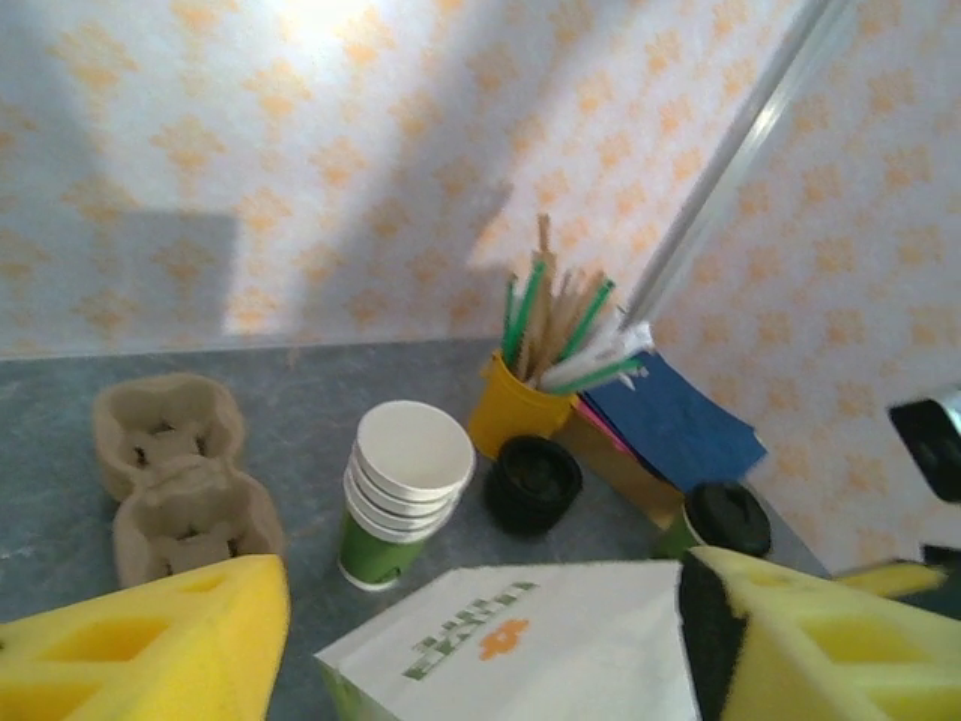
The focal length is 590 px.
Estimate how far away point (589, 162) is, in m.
0.762
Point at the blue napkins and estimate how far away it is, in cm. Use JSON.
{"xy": [676, 428], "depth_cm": 72.7}
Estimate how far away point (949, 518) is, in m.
0.665
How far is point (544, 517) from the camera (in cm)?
58.1
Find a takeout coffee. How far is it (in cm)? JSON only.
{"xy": [732, 515], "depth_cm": 55.4}
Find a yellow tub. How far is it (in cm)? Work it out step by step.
Location: (518, 410)
Edge pixels: (479, 399), (549, 436)
Apparent span = sqrt((549 - 479)^2 + (436 - 399)^2) = 79 px
Physical span: about 8.8 cm
Distance from the camera = focal length * physical span / apparent span = 590 * 8.8 / 79 = 65.7 cm
